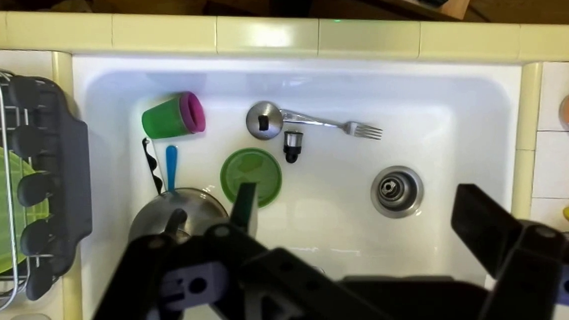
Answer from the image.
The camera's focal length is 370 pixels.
What's the camera-distance offset of the point at (308, 163) beyond the dish rack located at (71, 173)?
[A] 5in
[B] 8in
[C] 12in

B

What's the camera-distance offset of the drain located at (397, 193) beyond the point at (221, 292)?
[A] 26in
[B] 13in

A

please estimate depth for the green bowl located at (251, 167)
[A] 56in
[B] 29in

B

